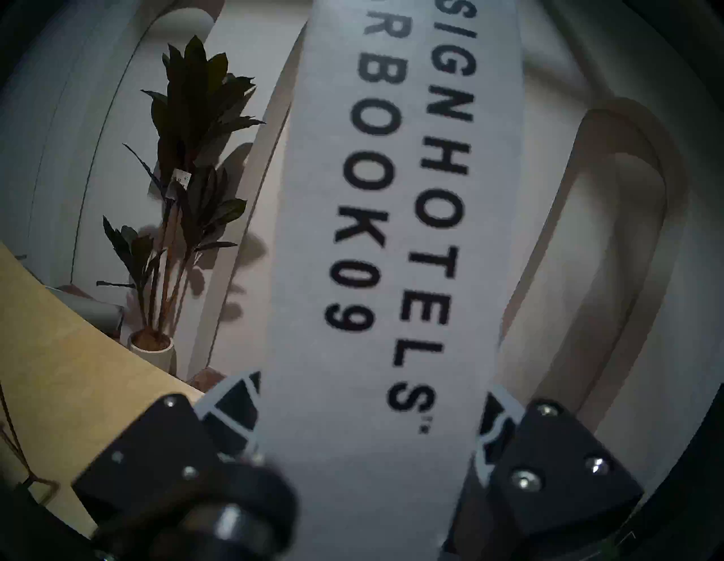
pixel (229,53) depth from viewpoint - 1101 mm
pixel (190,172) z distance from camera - 1094 mm
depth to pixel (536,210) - 1071 mm
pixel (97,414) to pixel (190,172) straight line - 1107 mm
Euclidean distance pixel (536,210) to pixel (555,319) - 602 mm
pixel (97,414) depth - 279 mm
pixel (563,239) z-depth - 1247 mm
